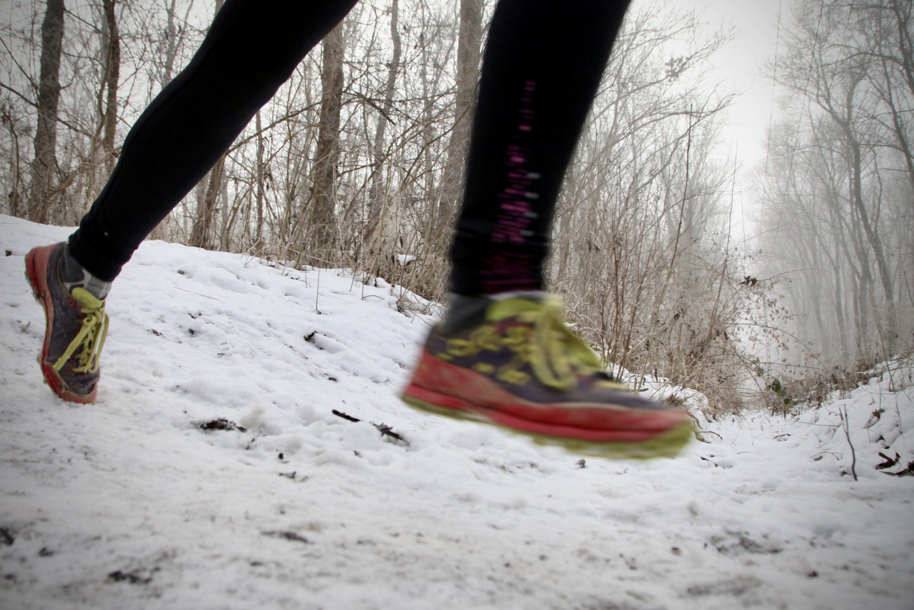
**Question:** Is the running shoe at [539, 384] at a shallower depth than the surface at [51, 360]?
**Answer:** Yes.

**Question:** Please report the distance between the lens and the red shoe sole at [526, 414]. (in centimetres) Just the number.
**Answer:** 47.8

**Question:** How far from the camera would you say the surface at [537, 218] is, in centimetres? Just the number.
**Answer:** 51.6

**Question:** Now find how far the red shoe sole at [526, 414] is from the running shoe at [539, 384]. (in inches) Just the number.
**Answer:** 1.3

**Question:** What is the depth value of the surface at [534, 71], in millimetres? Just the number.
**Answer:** 486

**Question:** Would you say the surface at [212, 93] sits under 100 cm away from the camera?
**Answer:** Yes.

